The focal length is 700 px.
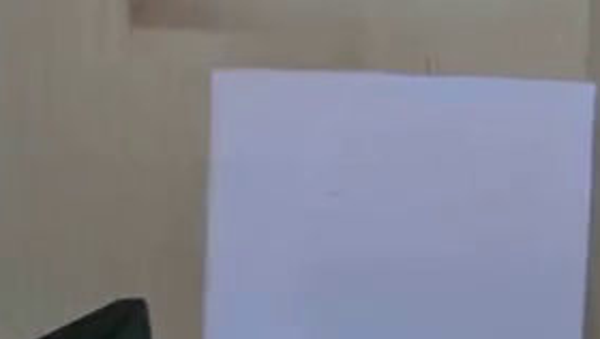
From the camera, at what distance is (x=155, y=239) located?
5.77 inches

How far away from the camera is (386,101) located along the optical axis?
144 mm

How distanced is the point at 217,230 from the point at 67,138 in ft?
0.120

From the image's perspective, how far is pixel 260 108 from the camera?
0.145 metres

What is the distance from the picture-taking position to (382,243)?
0.142 meters

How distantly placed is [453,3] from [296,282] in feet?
0.217

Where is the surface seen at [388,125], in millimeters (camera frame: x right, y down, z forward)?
(18, -9, 143)

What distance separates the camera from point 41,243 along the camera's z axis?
147 millimetres

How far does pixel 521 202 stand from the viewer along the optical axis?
14.2 cm

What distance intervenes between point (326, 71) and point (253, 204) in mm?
31

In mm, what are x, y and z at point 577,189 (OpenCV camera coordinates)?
(57, 4, 143)

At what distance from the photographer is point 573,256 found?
0.142 meters

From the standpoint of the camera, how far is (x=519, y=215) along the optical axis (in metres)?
0.142

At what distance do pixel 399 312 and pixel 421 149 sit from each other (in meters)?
0.034

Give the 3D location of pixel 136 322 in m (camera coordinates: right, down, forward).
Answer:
(-0.024, 0.023, 0.104)

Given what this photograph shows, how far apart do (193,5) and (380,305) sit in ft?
0.238

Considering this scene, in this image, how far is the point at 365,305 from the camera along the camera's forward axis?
0.142 metres
